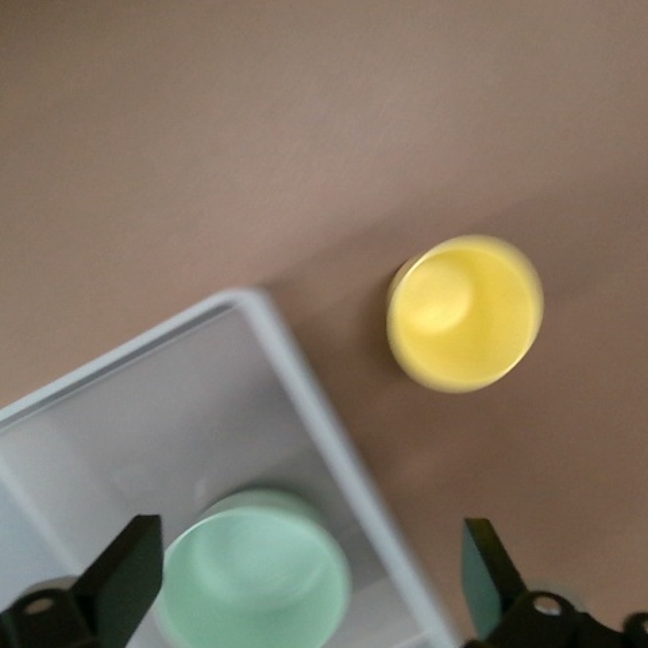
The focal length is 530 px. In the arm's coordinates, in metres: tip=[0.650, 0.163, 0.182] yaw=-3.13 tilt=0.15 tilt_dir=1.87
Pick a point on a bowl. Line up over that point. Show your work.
Bowl: pixel (257, 582)
Going straight down, the gripper lands at: (318, 357)
Gap right in the picture ≈ -0.052 m
Gap up in the picture ≈ -0.169 m
Picture right, in the arm's axes = (cos(yaw), sin(yaw)) = (cos(-3.13), sin(-3.13)) = (-1.000, -0.012)
Picture up, in the arm's axes = (-sin(yaw), cos(yaw)) = (0.012, -1.000)
Move = gap right · picture right + gap up · picture up = -0.052 · (-1.000, -0.012) + (-0.169) · (0.012, -1.000) = (0.050, 0.170) m
Target = tip + move = (0.650, 0.163) + (0.050, 0.170) = (0.700, 0.333) m
Length of the move = √(0.050² + 0.170²) = 0.177 m
Lined up before moving (within 0.02 m)? 0.177 ≥ 0.02, so no
